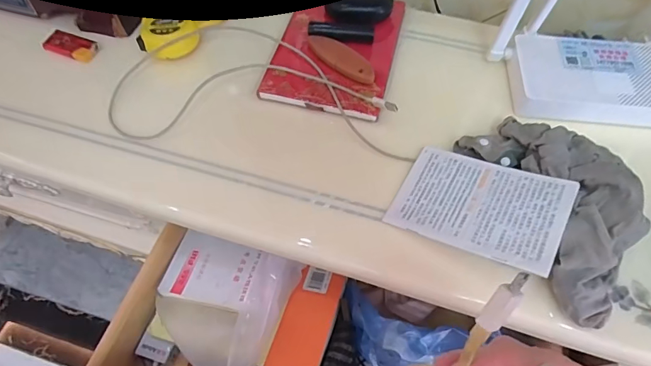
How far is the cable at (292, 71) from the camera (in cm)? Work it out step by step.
Endpoints: (114, 86), (398, 110)
Physical size: about 33.6 cm
Size in pixels = sqrt((398 - 114)^2 + (110 - 86)^2) = 285 px
Focal length: about 400 px
Depth = focal length * physical size / size in pixels = 400 * 33.6 / 285 = 47.2 cm
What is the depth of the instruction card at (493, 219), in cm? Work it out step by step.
Endpoints: (405, 176), (563, 231)
Physical size: about 16.0 cm
Size in pixels = sqrt((563 - 405)^2 + (231 - 176)^2) = 167 px
Depth = focal length * physical size / size in pixels = 400 * 16.0 / 167 = 38.3 cm
